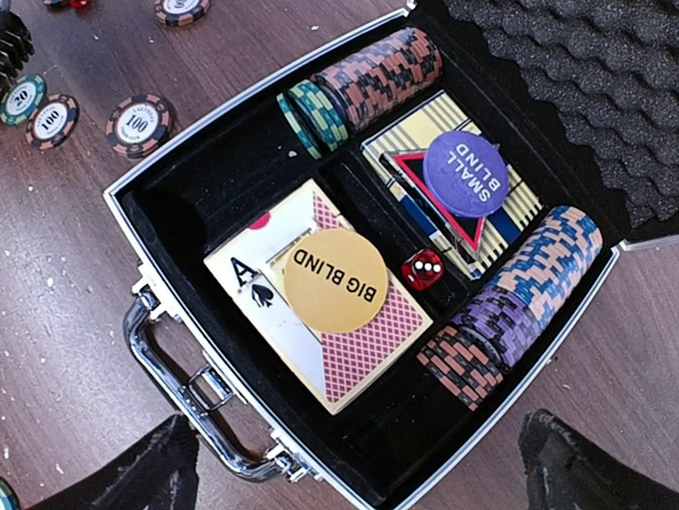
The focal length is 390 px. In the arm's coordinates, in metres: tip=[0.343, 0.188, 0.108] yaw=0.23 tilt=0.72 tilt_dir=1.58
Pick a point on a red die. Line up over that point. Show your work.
Red die: at (423, 268)
Spot straight below the gripper: (330, 403)
Error right in the image ≈ 0.047 m
Error up in the image ≈ 0.063 m
Image right, in the arm's axes = (cos(yaw), sin(yaw)) = (cos(0.23), sin(0.23)) = (0.974, 0.228)
Image up, in the arm's axes = (-sin(yaw), cos(yaw)) = (-0.228, 0.974)
Move = error right × image right + error up × image up = 0.047 × (0.974, 0.228) + 0.063 × (-0.228, 0.974) = (0.031, 0.072) m
Target = tip + move = (0.343, 0.188) + (0.031, 0.072) = (0.374, 0.260) m
Length of the move = √(0.031² + 0.072²) = 0.078 m
Lined up already (within 0.02 m)? 0.078 ≥ 0.02, so no
